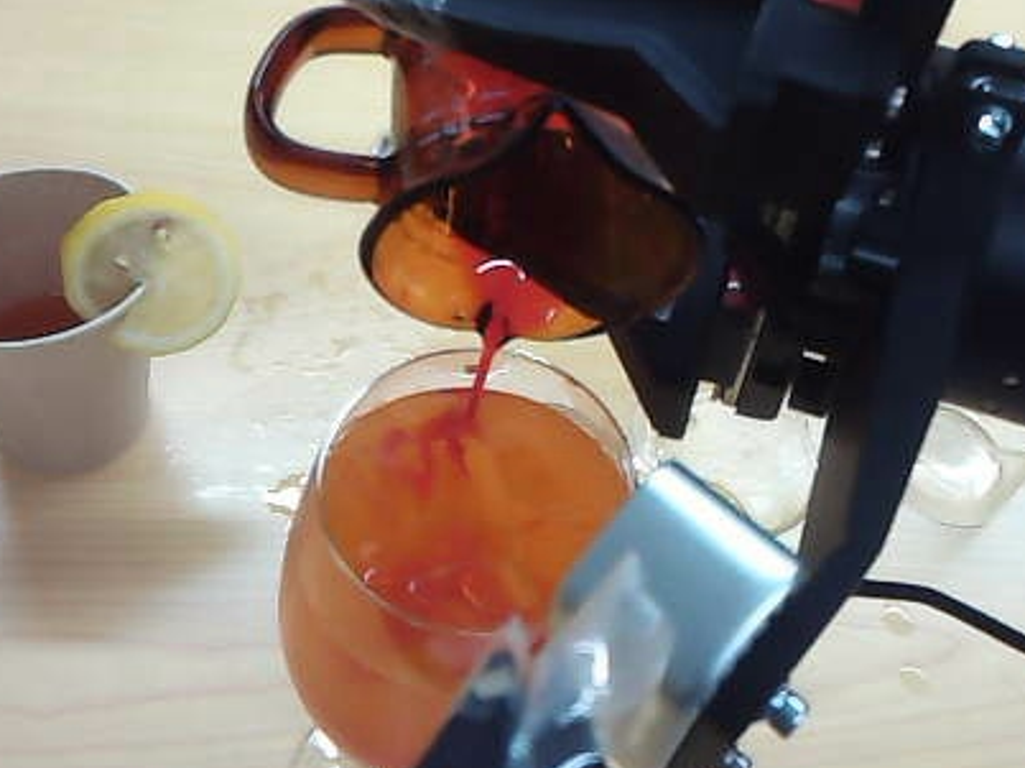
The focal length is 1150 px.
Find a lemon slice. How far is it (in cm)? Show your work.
Pixel: (159, 266)
Opposite edges: (89, 208), (214, 333)
Apparent size = √((214 - 89)² + (333 - 208)²) = 177 px
Actual size ≈ 5.4 cm
Depth = focal length × actual size / apparent size = 1150 × 5.4 / 177 = 35.1 cm
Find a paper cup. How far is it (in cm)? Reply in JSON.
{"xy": [16, 315], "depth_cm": 41.5}
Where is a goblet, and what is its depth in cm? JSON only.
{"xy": [439, 516], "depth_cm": 23.8}
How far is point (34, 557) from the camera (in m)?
0.396
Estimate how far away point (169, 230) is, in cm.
37.0
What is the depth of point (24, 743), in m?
0.358
